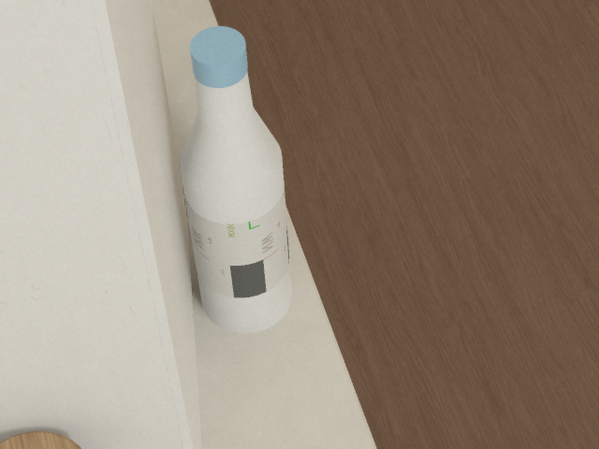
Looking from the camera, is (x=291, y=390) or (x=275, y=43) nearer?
(x=291, y=390)

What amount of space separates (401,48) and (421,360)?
55.4 cm

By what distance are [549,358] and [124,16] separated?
4.133 feet

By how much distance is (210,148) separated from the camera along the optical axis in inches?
31.38

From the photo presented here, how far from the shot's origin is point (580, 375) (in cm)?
175.8

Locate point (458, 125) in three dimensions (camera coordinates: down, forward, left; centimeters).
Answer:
(-14.1, 202.2, -22.6)

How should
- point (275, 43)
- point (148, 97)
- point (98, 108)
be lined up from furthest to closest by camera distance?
point (275, 43) → point (148, 97) → point (98, 108)

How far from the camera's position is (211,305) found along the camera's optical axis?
2.989 ft

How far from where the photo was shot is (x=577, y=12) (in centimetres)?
215.6

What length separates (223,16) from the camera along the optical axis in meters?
2.180

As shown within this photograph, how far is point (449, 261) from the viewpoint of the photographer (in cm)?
187.4

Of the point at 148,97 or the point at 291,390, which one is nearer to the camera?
the point at 148,97

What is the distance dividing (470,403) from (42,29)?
129.0 centimetres

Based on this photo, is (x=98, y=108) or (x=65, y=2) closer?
(x=65, y=2)

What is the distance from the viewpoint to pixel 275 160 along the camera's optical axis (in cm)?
82.0

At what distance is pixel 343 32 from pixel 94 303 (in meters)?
1.537

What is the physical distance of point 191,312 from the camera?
2.981 feet

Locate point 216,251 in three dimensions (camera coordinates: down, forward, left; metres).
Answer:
(0.016, 0.855, 0.050)

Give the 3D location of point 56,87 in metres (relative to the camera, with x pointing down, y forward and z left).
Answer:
(-0.053, 0.543, 0.093)

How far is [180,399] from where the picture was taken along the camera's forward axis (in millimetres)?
735

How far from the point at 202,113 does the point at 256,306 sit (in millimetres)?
163

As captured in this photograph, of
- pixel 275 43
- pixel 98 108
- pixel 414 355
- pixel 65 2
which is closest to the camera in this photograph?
pixel 65 2

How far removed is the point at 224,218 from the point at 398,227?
1.100 meters
